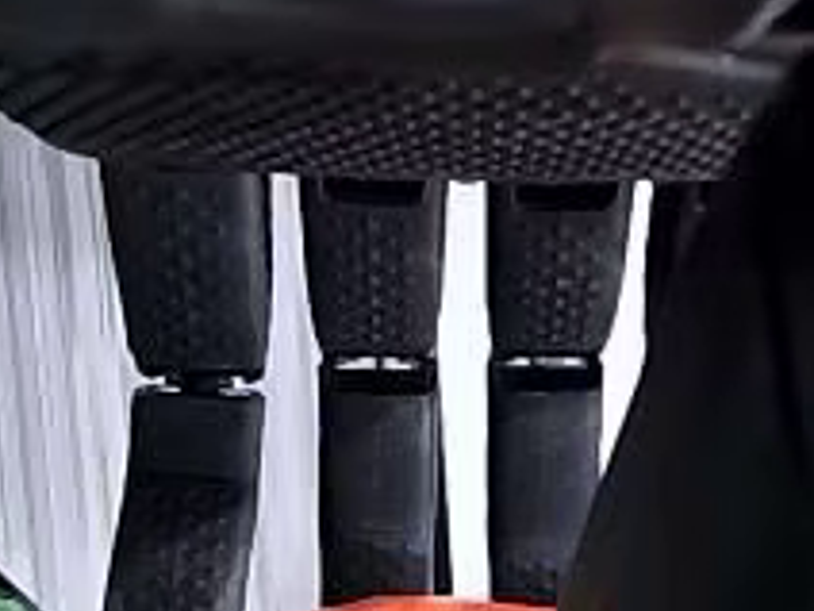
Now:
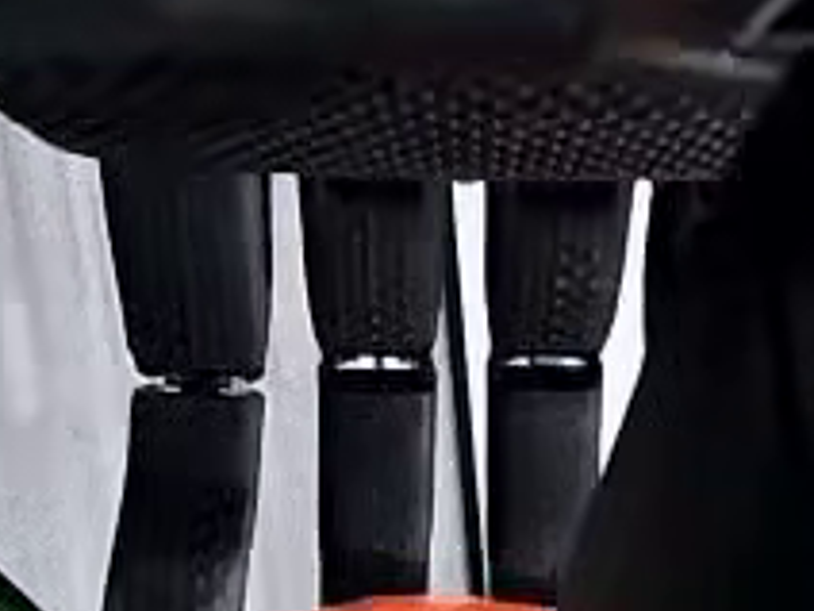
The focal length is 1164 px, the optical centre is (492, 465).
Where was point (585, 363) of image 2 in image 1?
on the gripper
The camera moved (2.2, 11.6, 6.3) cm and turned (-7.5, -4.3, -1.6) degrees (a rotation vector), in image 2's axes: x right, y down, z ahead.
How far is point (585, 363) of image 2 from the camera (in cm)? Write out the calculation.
Match in image 1: it moves with the camera, so can't triangulate
Depth: about 16.4 cm
